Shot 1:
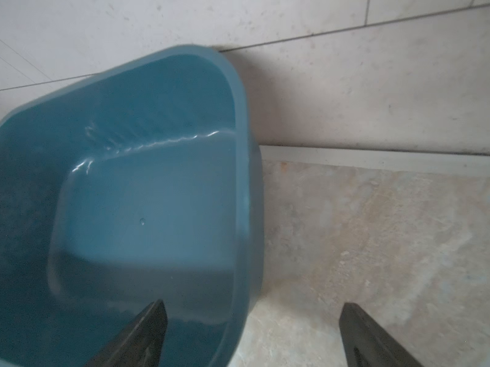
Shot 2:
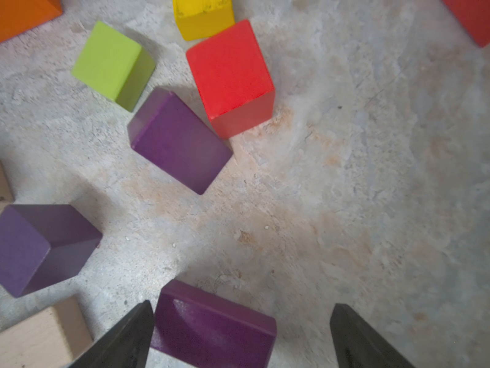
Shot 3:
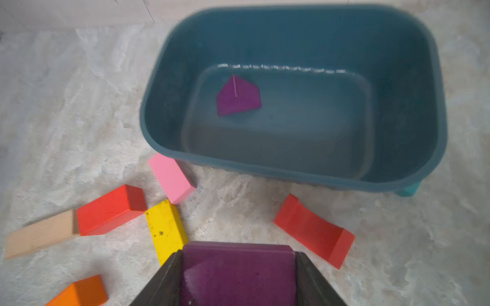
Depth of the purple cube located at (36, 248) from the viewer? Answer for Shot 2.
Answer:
9.0 centimeters
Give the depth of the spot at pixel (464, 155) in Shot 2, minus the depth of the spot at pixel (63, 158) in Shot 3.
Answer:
-14.5 centimeters
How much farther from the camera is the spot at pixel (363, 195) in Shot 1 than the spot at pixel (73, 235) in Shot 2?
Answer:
3.2 centimeters
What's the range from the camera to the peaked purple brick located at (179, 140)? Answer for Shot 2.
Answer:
9.6 centimeters
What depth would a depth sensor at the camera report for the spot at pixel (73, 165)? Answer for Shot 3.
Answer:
24.3 centimeters
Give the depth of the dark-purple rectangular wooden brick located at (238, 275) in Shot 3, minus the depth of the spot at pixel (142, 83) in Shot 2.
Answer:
-3.3 centimeters
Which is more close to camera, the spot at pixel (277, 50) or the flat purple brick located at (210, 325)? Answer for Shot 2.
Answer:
the flat purple brick located at (210, 325)
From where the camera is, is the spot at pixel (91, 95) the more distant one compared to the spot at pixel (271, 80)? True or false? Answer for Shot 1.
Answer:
true
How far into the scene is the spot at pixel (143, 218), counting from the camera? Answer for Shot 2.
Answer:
11.7 centimeters
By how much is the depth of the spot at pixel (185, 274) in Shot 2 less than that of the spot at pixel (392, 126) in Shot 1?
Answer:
2.0 centimeters
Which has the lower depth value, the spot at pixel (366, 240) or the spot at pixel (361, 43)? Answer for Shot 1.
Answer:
the spot at pixel (361, 43)
